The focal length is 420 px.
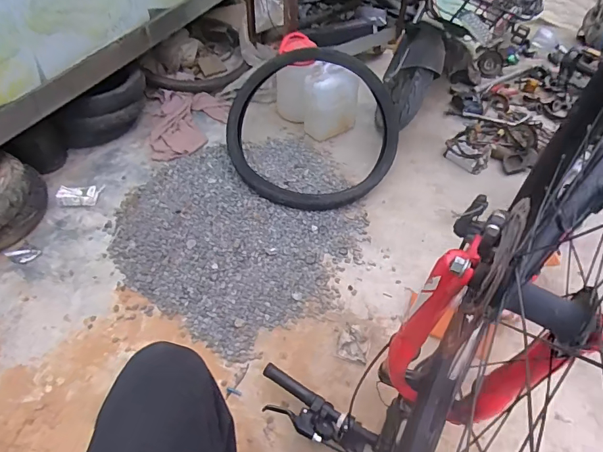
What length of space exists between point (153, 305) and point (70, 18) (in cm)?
83.7

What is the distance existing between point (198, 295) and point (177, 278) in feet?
0.267

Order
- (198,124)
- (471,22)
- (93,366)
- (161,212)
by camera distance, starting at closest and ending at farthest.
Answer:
(93,366) < (471,22) < (161,212) < (198,124)

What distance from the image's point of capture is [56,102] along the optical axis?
1.236 meters

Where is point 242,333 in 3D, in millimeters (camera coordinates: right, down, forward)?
(-147, 267, 1044)

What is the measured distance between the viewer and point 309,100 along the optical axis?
143.3cm

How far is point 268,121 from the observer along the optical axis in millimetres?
1606

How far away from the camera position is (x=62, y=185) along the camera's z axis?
1273mm

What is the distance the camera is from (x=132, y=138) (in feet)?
4.935

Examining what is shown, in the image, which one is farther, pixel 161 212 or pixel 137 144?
pixel 137 144

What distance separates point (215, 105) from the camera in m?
1.651

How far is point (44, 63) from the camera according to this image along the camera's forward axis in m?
1.154

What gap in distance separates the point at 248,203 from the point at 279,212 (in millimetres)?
103

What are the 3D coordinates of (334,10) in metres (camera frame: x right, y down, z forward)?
(0.154, -1.005, 1.928)

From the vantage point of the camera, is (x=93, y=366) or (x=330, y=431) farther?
(x=93, y=366)

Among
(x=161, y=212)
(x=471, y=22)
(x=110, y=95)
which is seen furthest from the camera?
(x=110, y=95)

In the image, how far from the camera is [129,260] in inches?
46.26

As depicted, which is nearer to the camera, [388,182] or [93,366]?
[93,366]

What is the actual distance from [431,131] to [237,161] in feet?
2.374

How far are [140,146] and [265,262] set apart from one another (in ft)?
2.209

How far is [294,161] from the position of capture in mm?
1466

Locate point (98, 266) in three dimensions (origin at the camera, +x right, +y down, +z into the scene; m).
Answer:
(-0.559, 0.111, 1.163)

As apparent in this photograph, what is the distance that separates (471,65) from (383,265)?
1.153m
